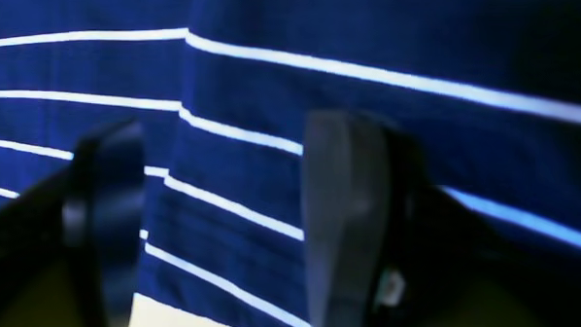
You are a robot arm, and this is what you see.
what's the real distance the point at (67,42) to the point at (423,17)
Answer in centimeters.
16.4cm

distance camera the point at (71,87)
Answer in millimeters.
234mm

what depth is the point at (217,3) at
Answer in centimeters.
17.7cm

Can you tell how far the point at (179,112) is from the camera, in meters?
0.197m

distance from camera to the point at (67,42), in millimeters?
234mm

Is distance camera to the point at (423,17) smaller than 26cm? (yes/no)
yes

